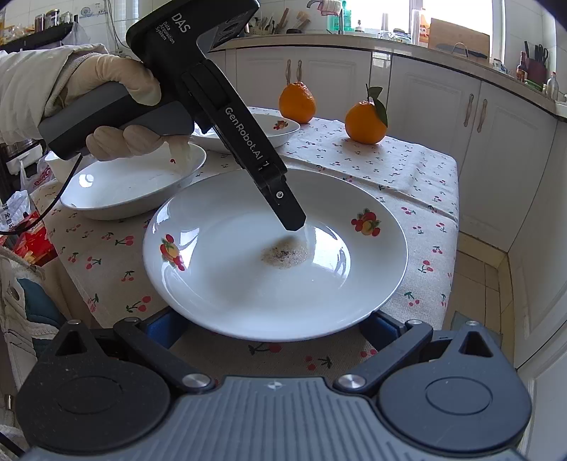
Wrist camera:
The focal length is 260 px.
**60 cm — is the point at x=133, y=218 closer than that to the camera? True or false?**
true

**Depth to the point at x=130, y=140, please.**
15.5 cm

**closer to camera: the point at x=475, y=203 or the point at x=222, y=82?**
the point at x=222, y=82

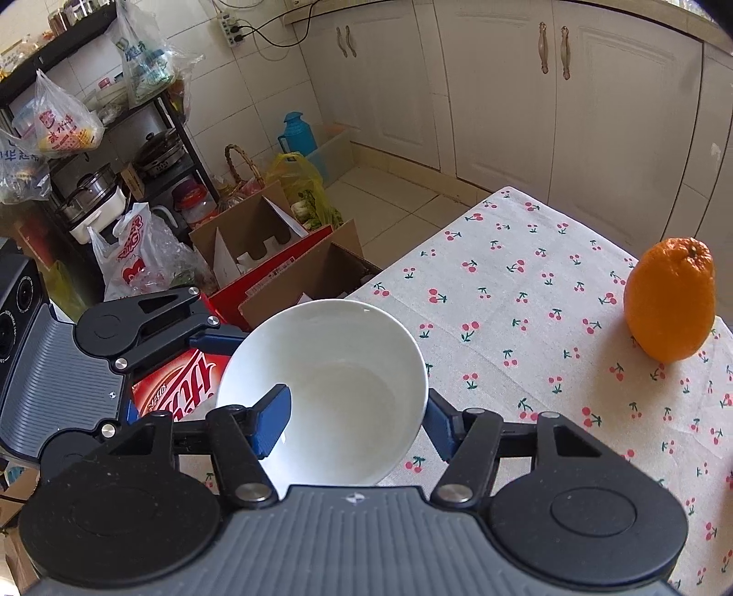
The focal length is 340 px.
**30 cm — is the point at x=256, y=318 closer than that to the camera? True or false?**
false

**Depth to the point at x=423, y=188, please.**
133.4 cm

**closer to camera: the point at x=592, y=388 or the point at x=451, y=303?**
the point at x=592, y=388

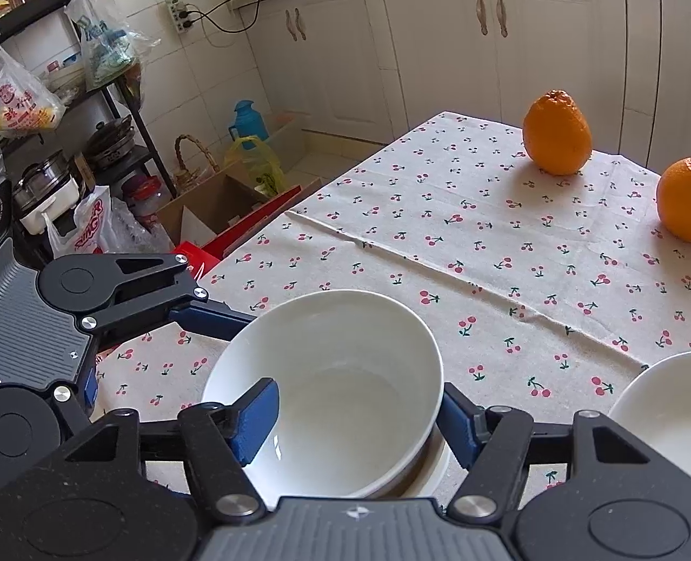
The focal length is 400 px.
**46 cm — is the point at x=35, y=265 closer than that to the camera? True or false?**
false

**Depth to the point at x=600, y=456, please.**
7.1 cm

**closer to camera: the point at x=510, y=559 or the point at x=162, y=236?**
the point at x=510, y=559

